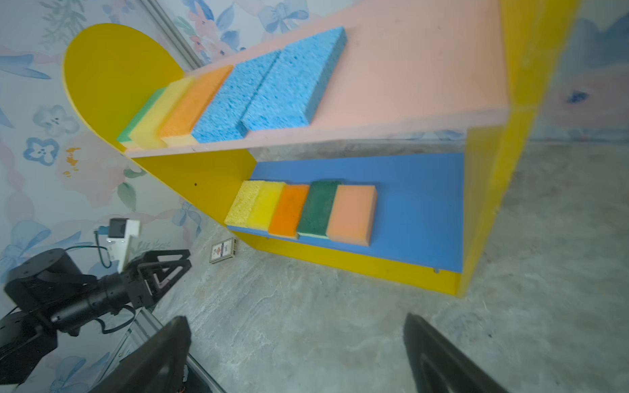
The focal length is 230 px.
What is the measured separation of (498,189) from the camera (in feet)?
0.60

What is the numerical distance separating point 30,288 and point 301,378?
46.5cm

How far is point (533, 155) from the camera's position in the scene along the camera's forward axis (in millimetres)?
515

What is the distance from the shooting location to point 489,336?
39.2cm

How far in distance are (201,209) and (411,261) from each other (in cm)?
43.4

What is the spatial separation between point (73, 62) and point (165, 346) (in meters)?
0.44

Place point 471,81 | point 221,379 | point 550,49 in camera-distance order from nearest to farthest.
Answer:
point 550,49, point 471,81, point 221,379

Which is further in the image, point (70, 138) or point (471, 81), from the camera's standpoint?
point (70, 138)

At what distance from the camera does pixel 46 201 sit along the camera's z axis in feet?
1.64

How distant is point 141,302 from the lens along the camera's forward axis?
0.35m

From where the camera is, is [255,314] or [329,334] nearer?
[329,334]

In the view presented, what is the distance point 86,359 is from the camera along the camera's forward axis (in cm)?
61.6

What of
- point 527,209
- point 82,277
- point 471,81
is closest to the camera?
point 471,81

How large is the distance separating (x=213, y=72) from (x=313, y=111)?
0.20 meters

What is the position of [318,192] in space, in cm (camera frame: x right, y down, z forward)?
(0.6, -0.6, 47.2)

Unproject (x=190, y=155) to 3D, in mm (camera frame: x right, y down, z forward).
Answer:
(-267, -81, 467)

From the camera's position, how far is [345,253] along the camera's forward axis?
544 mm

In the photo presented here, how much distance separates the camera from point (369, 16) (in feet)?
0.81

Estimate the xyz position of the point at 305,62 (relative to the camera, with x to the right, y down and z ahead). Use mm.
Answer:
(-10, -124, 226)

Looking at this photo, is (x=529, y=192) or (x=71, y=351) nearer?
(x=529, y=192)

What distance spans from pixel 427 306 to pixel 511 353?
12.0 cm

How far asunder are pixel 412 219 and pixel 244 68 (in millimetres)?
330

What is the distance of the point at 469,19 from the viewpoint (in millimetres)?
179
